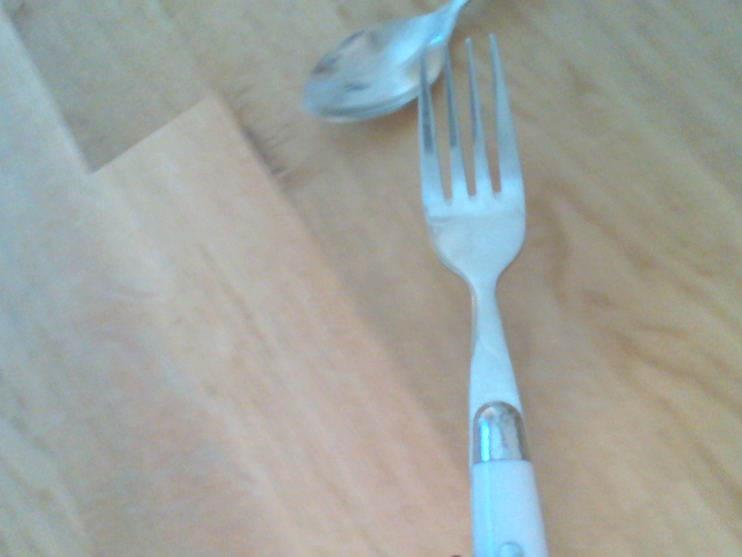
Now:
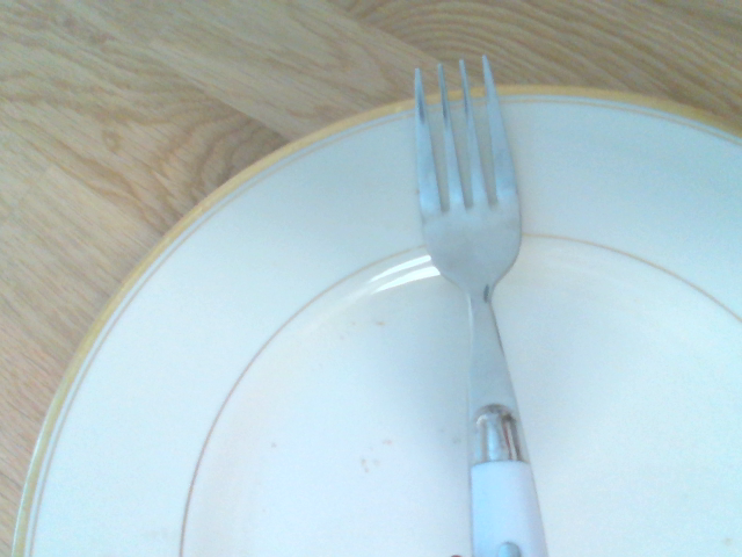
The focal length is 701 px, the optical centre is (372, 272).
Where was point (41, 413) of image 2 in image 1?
out of view
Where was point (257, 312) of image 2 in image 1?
out of view
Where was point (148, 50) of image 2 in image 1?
out of view
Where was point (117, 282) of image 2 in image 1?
out of view
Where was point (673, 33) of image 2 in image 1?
out of view
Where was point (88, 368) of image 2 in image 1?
out of view
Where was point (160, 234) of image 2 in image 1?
out of view
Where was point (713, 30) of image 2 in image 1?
out of view
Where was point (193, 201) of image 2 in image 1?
out of view
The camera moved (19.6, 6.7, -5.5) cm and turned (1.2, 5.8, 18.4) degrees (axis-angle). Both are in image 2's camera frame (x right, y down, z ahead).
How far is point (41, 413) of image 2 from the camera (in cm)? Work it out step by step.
Same point in image 1: out of view, so can't triangulate
Estimated depth ≈ 22.7 cm
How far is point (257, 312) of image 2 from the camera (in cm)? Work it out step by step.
Same point in image 1: out of view, so can't triangulate
Estimated depth ≈ 20.7 cm
